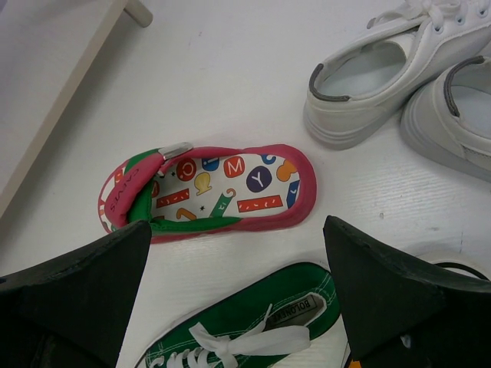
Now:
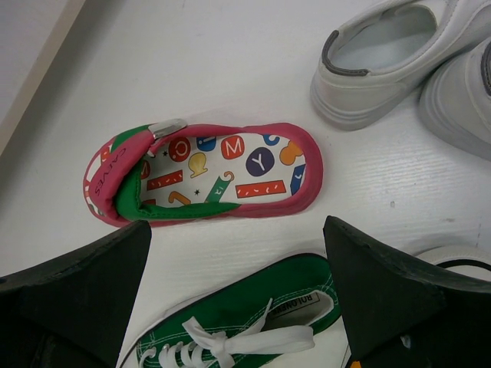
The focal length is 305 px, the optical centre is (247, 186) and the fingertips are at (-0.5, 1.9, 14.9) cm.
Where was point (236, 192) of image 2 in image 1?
[238, 207]
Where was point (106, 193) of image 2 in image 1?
[120, 209]
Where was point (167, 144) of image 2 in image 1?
[175, 165]
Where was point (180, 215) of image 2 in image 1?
[187, 227]
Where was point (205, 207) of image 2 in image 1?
[210, 221]
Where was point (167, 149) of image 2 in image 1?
[175, 169]
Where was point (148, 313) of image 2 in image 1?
[157, 325]
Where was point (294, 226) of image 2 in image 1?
[292, 238]
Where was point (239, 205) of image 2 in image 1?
[241, 219]
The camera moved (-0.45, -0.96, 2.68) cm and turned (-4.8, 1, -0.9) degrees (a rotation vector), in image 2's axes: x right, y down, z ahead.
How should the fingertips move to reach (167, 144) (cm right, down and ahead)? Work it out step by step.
Same point in image 1: (175, 165)
Lens distortion: small
Without the rotation = (175, 165) rotated by (4.8, -1, 0.9) degrees = (169, 138)
Disparity in y = 138 - 144 = -6 px, too small to triangulate
Depth by eye ≈ 30.3 cm
Right of the camera = (x - centre x) · depth / focal length = (167 - 247) · 30.3 / 305 = -7.9 cm
Down from the camera = (y - centre y) · depth / focal length = (144 - 186) · 30.3 / 305 = -4.2 cm
From the fingertips = (right, down, depth) - fingertips = (-7.9, -4.2, 30.3) - (-0.5, 1.9, 14.9) = (-7.4, -6.1, 15.4) cm
Would the fingertips close on that exact spot? no
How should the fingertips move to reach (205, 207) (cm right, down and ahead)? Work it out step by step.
Same point in image 1: (210, 221)
Lens distortion: small
Without the rotation = (210, 221) rotated by (4.8, -1, 0.9) degrees = (204, 195)
Disparity in y = 195 - 207 = -12 px
Pixels from centre = 195 - 186 = 9 px
Depth = (focal length · move down - pixels from centre · move ahead) / disparity = (305 · (-0.96) - 9 · 2.68) / (-12) = (-292.8 - 24.12) / (-12) = -316.92 / (-12) = 26.4 cm
Right of the camera = (x - centre x) · depth / focal length = (205 - 247) · 26.4 / 305 = -3.6 cm
Down from the camera = (y - centre y) · depth / focal length = (207 - 186) · 26.4 / 305 = 1.8 cm
From the fingertips = (right, down, depth) - fingertips = (-3.6, 1.8, 26.4) - (-0.5, 1.9, 14.9) = (-3.1, -0.1, 11.5) cm
Would the fingertips close on that exact spot? no
